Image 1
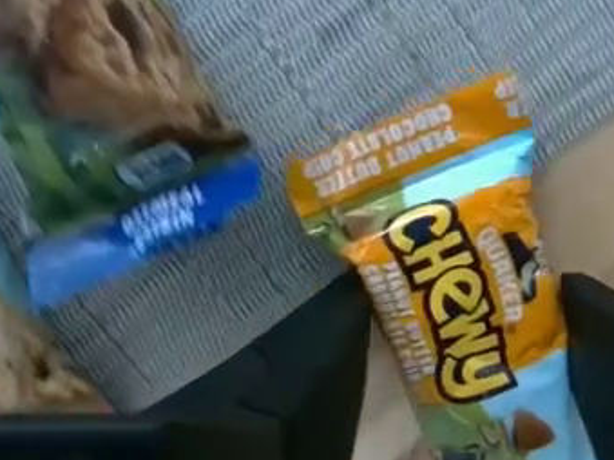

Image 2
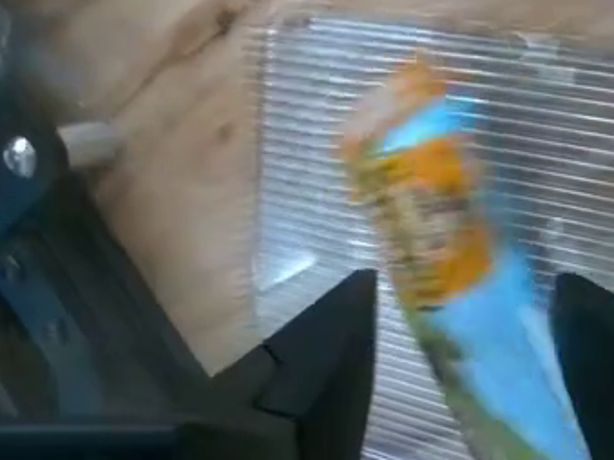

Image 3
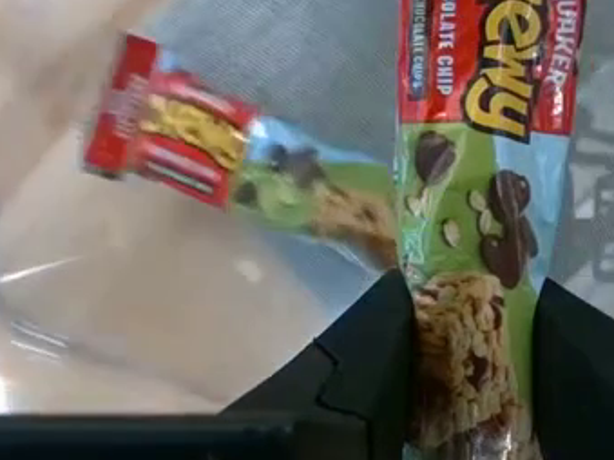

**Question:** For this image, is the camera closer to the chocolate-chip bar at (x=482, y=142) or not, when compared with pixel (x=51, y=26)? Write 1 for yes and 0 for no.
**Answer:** 1

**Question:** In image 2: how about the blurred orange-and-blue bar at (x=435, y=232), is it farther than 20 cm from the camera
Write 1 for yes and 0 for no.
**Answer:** 0

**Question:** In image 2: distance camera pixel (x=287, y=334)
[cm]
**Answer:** The depth is 8.2 cm.

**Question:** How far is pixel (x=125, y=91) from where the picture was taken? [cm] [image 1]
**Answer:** 10.0 cm or so.

